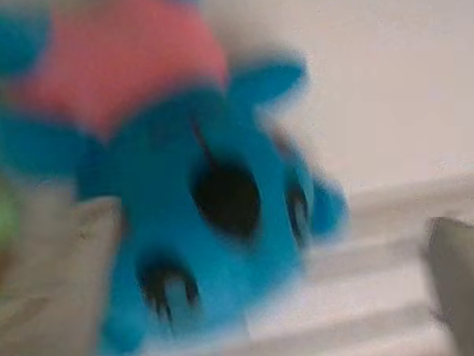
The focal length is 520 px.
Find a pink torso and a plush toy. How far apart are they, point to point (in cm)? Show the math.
Pink torso: at (137, 46), depth: about 22.0 cm
Plush toy: at (129, 114), depth: about 20.9 cm
Difference across the image: about 3.2 cm
Depth difference = 22.0 - 20.9 = 1.1 cm
Straight-line distance = sqrt(difference across the image^2 + depth difference^2) = sqrt(3.2^2 + 1.1^2) = 3.4 cm
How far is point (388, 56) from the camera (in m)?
0.32
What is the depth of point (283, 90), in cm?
25.6
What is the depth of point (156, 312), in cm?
20.4
